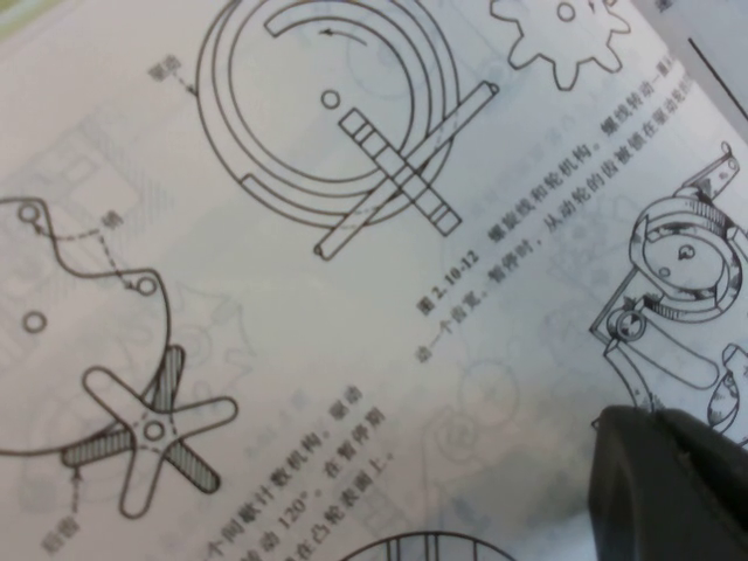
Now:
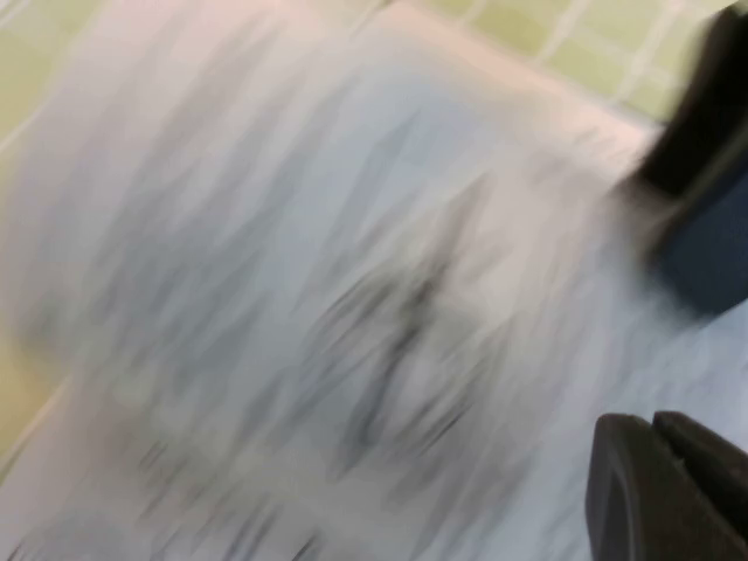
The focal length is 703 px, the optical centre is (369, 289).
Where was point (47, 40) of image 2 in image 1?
out of view
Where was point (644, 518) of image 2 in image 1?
on the gripper
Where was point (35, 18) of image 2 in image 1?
out of view
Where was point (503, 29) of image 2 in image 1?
out of view
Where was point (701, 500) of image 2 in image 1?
on the gripper
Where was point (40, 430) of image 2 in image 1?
out of view
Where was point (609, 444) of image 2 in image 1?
on the gripper
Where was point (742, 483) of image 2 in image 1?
on the gripper
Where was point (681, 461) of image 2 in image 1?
on the gripper
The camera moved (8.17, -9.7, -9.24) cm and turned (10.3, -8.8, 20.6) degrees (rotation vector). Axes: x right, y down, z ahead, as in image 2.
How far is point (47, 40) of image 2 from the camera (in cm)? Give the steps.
Same point in image 1: out of view, so can't triangulate
Estimated depth ≈ 32.4 cm
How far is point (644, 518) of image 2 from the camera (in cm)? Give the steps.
Same point in image 1: it moves with the camera, so can't triangulate
Estimated depth ≈ 8.1 cm
